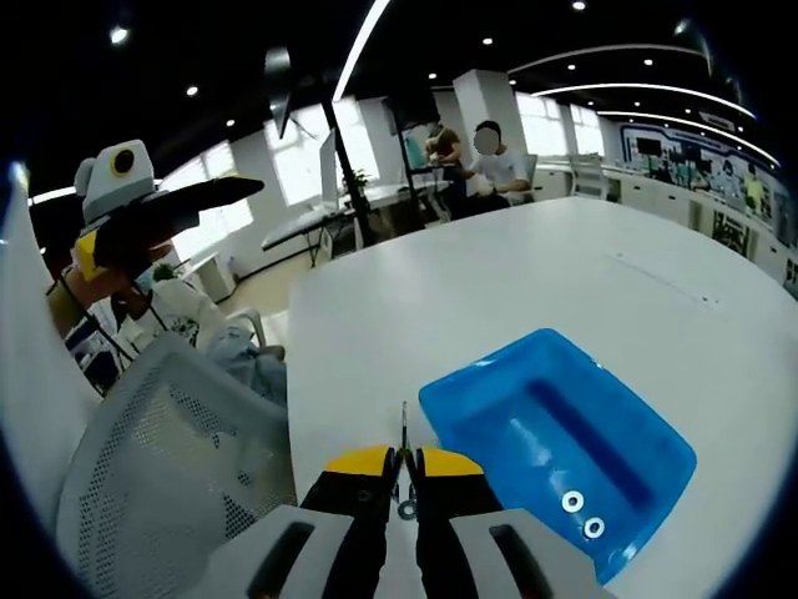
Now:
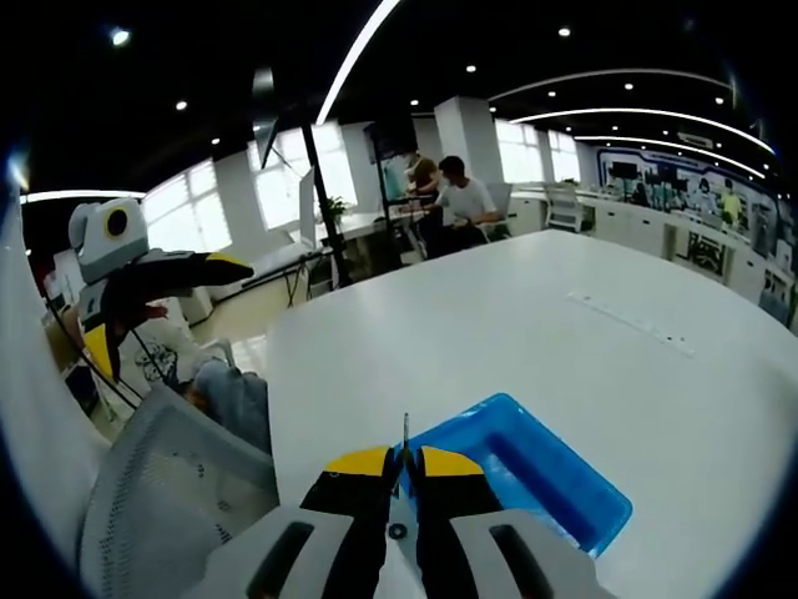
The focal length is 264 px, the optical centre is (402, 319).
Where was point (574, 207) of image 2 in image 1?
[599, 180]
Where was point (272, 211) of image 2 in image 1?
[293, 188]
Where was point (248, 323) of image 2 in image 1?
[272, 297]
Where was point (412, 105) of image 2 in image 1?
[430, 78]
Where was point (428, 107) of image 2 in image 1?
[447, 81]
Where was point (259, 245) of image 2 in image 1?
[281, 218]
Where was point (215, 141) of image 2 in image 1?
[229, 123]
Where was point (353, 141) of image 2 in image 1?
[372, 115]
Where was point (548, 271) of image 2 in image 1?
[578, 230]
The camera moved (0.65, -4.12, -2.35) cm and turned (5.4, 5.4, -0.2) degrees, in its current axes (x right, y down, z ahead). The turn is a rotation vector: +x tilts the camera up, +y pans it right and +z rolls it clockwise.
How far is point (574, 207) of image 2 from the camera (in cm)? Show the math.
Match in image 1: (599, 180)
Lens distortion: too large to triangulate
Depth ≈ 210.2 cm
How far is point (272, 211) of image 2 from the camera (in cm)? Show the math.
Match in image 1: (293, 188)
Lens distortion: too large to triangulate
Depth ≈ 345.2 cm
